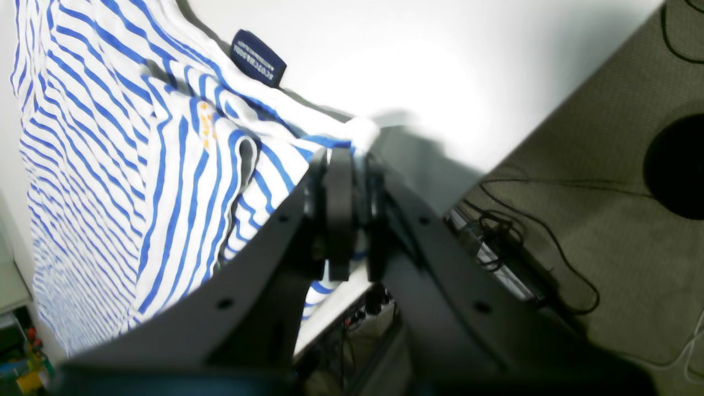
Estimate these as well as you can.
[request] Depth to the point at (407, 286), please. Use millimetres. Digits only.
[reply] 78
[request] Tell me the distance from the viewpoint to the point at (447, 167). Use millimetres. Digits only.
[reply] 121
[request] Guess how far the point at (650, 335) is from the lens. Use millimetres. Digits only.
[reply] 742
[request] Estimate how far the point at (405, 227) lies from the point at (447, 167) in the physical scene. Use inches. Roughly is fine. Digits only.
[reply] 2
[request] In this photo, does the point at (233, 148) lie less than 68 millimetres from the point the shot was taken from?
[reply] No.
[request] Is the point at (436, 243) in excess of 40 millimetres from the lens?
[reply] Yes.
